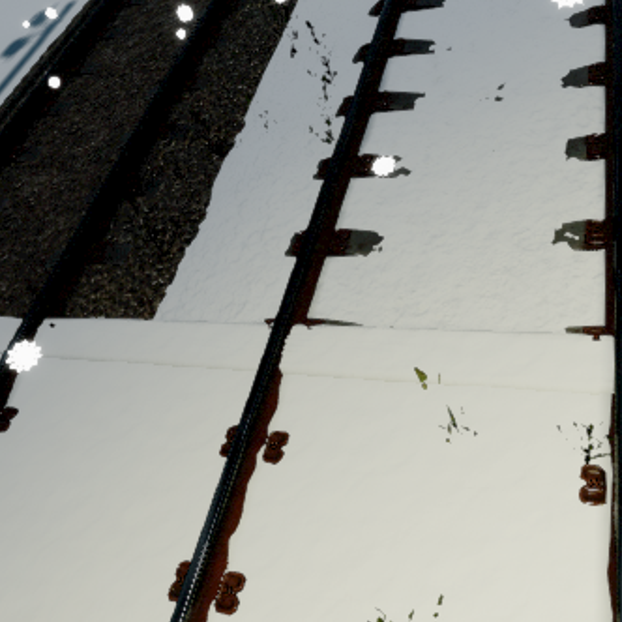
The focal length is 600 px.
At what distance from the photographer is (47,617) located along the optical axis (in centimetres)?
363

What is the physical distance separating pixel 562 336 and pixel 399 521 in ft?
4.48

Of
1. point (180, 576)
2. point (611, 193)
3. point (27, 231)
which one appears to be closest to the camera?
point (180, 576)

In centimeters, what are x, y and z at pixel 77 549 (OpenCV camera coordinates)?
(-138, 143, 381)

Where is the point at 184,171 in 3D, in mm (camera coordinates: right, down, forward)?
(-1194, -1362, 5908)

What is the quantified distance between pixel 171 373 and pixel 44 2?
361 inches

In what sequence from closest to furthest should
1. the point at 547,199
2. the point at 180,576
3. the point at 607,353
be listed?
the point at 607,353 → the point at 180,576 → the point at 547,199

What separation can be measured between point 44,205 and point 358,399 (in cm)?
442

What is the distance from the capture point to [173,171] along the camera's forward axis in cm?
542

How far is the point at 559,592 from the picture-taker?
2.67 meters

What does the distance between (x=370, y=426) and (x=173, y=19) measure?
678 cm

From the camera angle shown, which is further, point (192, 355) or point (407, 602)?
point (192, 355)

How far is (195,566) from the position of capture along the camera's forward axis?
10.7 feet

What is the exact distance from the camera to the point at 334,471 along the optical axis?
11.2 feet

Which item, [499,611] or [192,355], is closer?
[499,611]

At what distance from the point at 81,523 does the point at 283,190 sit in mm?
2854

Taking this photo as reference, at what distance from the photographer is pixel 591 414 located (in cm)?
302

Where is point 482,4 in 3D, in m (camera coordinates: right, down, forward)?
(1.68, -2.98, 5.59)

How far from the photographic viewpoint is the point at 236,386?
4026 mm

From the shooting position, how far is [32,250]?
600 centimetres

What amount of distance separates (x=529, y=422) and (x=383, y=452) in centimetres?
82

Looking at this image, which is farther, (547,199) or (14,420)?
(14,420)

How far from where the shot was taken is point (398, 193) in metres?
4.58
